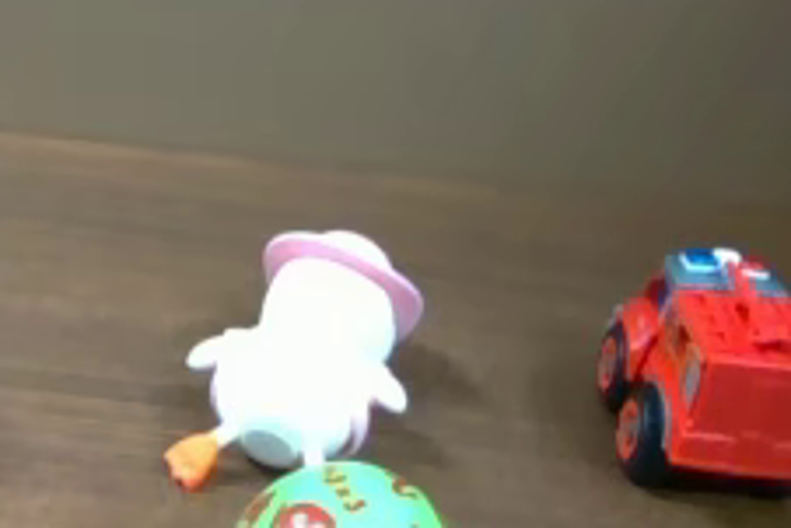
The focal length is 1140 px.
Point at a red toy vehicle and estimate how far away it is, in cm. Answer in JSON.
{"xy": [719, 372], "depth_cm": 35.8}
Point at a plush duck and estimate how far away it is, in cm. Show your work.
Position in the image: (299, 368)
Edges: (228, 329), (367, 430)
Size in pixels = sqrt((367 - 228)^2 + (430 - 329)^2) = 172 px
True size ≈ 6.2 cm
Distance from the camera = focal length * true size / size in pixels = 1140 * 6.2 / 172 = 41.1 cm
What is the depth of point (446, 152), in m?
0.631
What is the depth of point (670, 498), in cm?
39.4
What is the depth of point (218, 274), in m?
0.504
